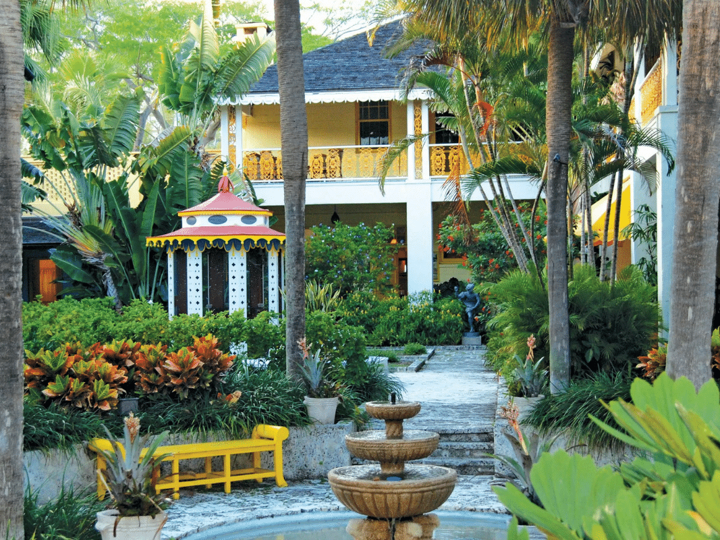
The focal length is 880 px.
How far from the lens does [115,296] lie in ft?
59.2

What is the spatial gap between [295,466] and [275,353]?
2.06 metres

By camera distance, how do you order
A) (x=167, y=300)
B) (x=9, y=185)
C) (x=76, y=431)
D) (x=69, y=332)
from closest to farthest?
(x=9, y=185), (x=76, y=431), (x=69, y=332), (x=167, y=300)

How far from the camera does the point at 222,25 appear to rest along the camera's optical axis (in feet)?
110

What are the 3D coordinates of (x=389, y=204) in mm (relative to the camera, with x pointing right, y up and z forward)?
(838, 1860, 24893)

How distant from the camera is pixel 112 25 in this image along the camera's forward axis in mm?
32129

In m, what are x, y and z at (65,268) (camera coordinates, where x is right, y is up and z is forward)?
(-6.17, 0.02, 18.30)

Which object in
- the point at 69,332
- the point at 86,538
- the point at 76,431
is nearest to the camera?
the point at 86,538

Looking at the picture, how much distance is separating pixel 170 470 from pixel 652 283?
29.9 feet

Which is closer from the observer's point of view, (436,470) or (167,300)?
(436,470)

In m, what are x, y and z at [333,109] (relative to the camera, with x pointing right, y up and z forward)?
(-0.75, 4.54, 24.93)

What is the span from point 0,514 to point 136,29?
1168 inches

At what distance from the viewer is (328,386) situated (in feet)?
29.1

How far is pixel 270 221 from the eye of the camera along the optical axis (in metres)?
18.3

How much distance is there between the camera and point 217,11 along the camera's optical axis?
24.0m

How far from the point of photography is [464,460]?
8871 mm

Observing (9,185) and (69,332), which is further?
(69,332)

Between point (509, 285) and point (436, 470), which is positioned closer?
point (436, 470)

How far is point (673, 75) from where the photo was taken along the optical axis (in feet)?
39.1

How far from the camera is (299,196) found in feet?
30.0

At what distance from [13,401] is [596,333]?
6.66m

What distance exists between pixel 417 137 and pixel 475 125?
120cm

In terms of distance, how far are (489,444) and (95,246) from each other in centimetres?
1120
